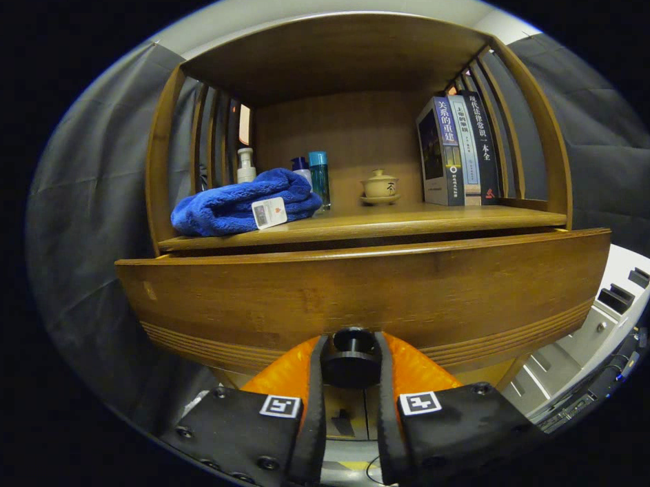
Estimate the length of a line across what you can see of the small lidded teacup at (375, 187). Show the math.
Real span ≈ 7.5 cm
Edge pixels: (363, 187), (397, 187)
Apparent span = 397 - 363 = 34 px
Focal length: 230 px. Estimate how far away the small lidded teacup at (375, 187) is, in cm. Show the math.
Depth = focal length · real span / apparent span = 230 · 7.5 / 34 = 50.7 cm
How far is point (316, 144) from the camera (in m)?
0.538
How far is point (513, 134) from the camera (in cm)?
25.9
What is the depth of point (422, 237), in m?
0.219
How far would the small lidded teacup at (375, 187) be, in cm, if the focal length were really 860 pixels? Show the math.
Depth = focal length · real span / apparent span = 860 · 7.5 / 34 = 189.7 cm
